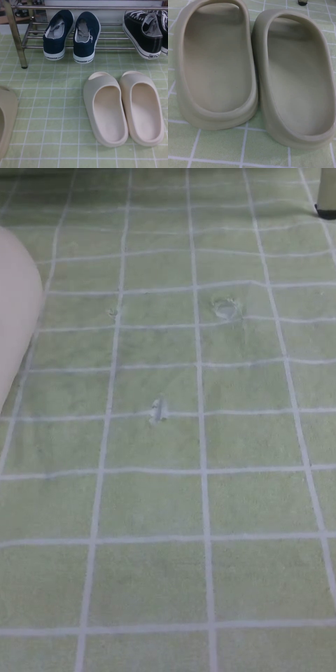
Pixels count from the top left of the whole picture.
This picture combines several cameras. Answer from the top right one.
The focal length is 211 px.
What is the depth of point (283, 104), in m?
0.247
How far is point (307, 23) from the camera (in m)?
0.269
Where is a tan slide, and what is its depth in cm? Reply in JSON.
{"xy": [299, 79], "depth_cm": 27.9}
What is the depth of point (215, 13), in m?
0.312
